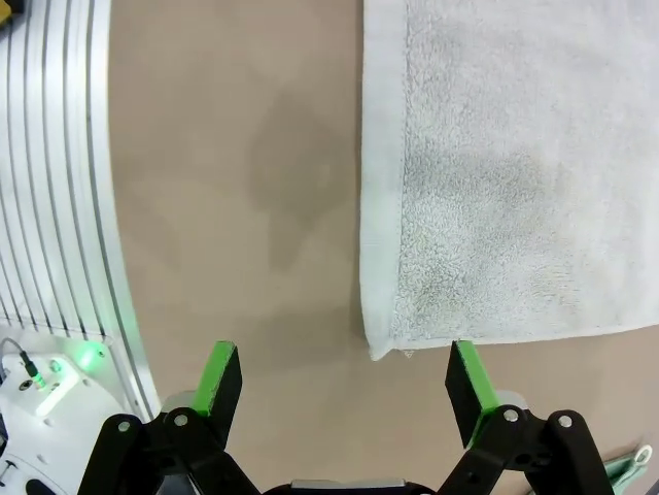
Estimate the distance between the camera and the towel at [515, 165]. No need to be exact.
It's 16 cm away.
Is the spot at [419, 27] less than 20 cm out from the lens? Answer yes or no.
Yes.
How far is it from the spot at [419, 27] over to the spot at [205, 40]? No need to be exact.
Around 9 cm, point to point.
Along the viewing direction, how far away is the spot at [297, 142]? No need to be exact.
The depth is 15 cm.
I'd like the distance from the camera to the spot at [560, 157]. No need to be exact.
Looks like 15 cm.
